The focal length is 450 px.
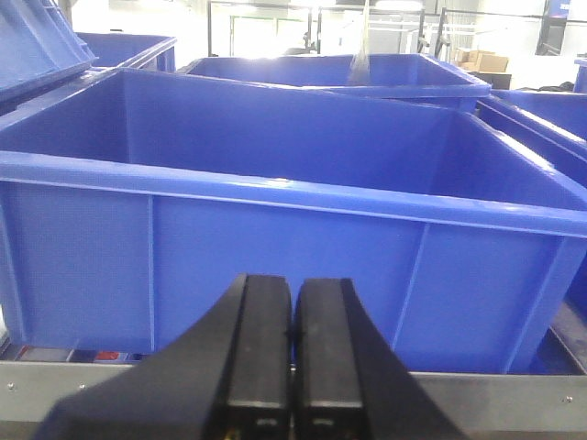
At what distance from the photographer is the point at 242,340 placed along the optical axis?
0.289 feet

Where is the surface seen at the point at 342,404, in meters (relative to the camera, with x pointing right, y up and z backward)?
(0.009, -0.032, -0.071)

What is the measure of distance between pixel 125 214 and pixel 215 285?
85 millimetres

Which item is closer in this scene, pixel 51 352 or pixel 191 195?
pixel 191 195

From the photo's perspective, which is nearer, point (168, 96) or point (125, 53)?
point (168, 96)

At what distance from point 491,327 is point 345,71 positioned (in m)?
0.760

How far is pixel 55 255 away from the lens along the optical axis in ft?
1.095

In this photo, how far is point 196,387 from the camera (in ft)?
0.221

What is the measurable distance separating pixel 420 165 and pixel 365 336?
0.593 meters

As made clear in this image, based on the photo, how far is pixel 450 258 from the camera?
0.338 metres

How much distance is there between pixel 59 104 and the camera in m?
0.452

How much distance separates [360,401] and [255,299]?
0.124ft

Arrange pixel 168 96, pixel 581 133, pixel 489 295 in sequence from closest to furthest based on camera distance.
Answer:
pixel 489 295
pixel 168 96
pixel 581 133

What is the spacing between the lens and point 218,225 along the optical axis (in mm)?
323

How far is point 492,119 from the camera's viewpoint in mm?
646

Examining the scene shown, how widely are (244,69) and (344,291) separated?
937 millimetres

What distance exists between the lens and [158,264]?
0.337 m

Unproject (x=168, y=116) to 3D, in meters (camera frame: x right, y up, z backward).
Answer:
(-0.158, 0.114, -0.625)

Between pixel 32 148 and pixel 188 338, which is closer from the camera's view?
pixel 188 338

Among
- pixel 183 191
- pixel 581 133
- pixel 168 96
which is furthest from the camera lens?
pixel 581 133

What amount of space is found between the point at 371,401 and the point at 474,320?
0.336m

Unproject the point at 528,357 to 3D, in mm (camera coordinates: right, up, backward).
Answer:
(204, -131, -379)

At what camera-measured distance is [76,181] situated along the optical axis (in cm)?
29.8
